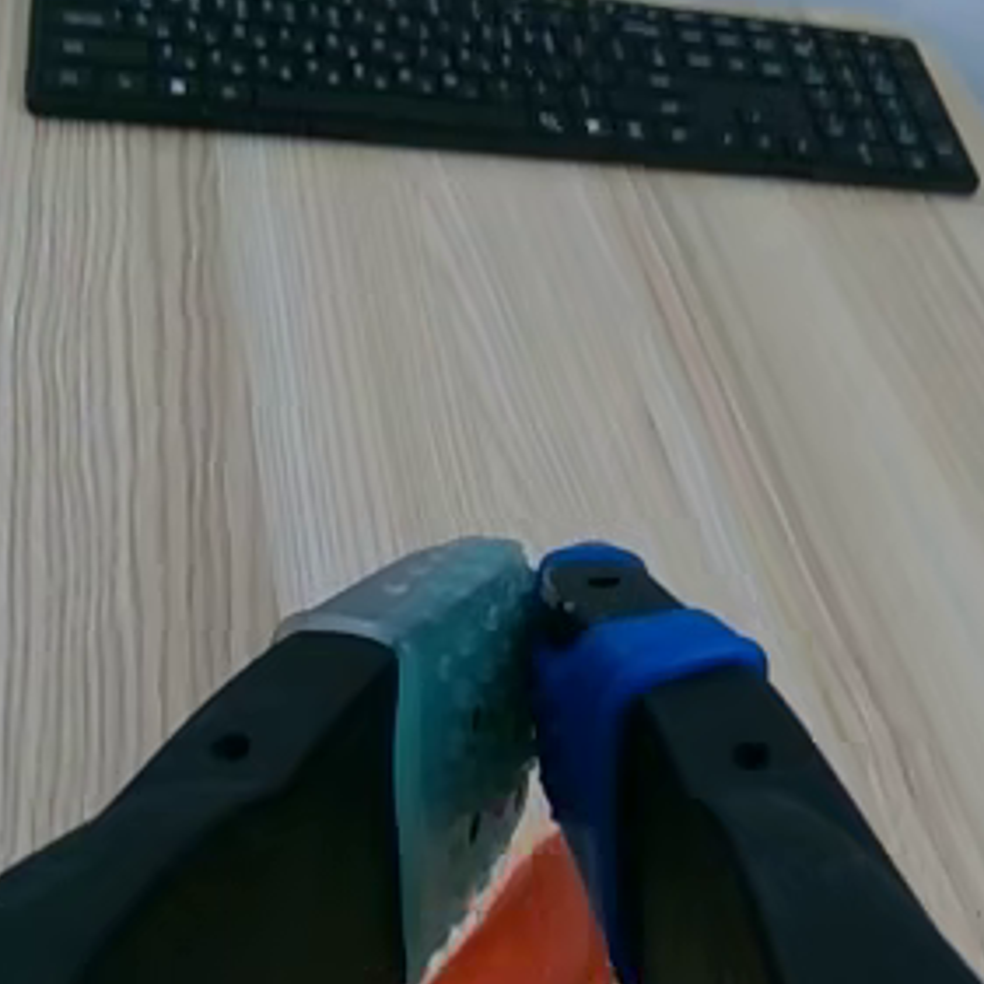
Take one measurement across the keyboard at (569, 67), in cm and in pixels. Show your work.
Actual size ≈ 40.5 cm
Edge pixels: (33, 22), (940, 99)
Size in pixels = sqrt((940 - 33)^2 + (99 - 22)^2) = 910 px
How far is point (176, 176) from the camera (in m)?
0.513
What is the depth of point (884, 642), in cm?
45.1
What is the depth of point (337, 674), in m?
0.099
